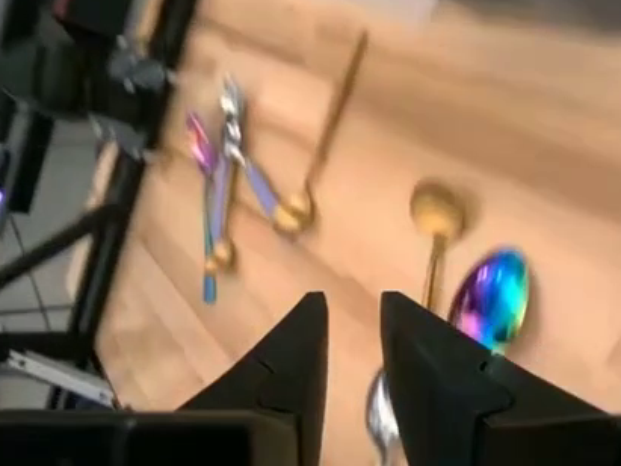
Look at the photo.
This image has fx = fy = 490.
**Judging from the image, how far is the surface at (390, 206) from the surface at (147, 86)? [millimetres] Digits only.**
434

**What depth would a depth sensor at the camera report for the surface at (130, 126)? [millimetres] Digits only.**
649

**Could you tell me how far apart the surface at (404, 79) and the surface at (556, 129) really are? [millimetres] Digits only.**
123

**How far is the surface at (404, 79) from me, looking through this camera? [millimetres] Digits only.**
359

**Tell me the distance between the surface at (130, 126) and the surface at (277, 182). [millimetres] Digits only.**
301

